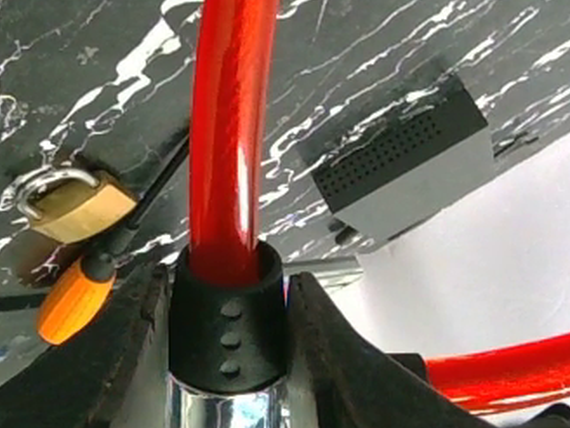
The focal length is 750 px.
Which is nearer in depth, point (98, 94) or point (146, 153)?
Point (98, 94).
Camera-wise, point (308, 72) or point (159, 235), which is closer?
Point (308, 72).
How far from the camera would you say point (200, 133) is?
4.6 inches.
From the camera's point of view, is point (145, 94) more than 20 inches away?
No.
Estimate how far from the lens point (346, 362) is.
3.7 inches.
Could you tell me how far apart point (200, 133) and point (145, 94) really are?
5.9 inches.
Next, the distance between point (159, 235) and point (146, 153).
4.2 inches.
